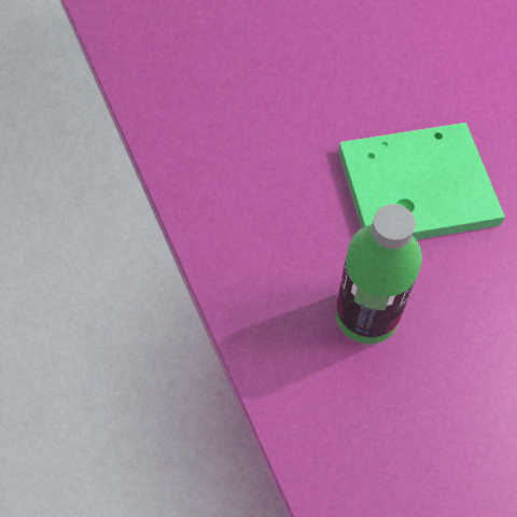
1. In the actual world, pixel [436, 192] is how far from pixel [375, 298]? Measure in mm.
approx. 184 mm
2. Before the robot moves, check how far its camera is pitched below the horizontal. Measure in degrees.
approx. 61 degrees
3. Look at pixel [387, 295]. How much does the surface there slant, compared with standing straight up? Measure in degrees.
approx. 0 degrees
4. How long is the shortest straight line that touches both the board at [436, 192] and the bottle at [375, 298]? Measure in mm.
approx. 40 mm
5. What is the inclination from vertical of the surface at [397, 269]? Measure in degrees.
approx. 27 degrees
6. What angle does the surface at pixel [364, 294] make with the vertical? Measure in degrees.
approx. 0 degrees
